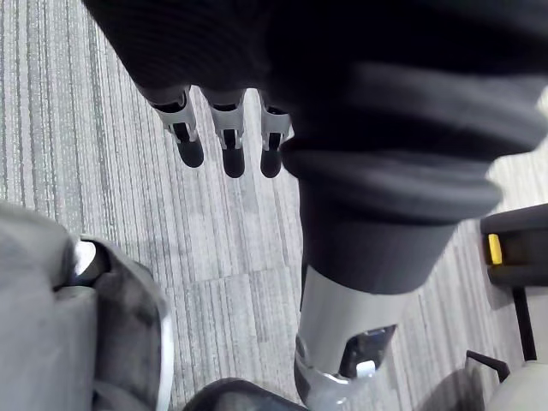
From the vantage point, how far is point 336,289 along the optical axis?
6.7 cm

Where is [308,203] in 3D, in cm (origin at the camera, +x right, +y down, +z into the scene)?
(0.7, -0.3, 6.5)

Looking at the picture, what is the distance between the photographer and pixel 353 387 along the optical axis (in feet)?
0.28

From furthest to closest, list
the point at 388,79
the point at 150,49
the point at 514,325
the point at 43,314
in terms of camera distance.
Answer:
the point at 514,325, the point at 43,314, the point at 150,49, the point at 388,79

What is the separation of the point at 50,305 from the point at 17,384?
0.04 meters

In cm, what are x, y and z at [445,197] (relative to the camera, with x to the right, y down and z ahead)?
(3.4, -0.3, 5.3)

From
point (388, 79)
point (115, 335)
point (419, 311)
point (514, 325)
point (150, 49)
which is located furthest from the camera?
point (514, 325)

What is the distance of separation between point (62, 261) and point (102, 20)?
0.08m

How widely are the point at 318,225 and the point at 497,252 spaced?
133.3 centimetres

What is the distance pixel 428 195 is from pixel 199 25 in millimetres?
60

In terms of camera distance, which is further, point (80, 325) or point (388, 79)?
point (80, 325)

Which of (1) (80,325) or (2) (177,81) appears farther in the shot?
(1) (80,325)

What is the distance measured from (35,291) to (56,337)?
0.05 metres

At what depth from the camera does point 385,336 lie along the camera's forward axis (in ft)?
0.24

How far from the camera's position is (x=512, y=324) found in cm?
113.6

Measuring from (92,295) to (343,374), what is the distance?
0.338ft

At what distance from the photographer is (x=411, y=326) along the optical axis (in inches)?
26.60

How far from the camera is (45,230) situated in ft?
0.29

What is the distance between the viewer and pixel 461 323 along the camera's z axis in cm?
83.7

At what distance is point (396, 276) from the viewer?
0.06m

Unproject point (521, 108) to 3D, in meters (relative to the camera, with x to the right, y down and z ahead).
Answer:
(0.044, -0.019, 0.047)

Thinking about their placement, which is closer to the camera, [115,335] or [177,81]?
[177,81]

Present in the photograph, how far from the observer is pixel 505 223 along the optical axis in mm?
1043
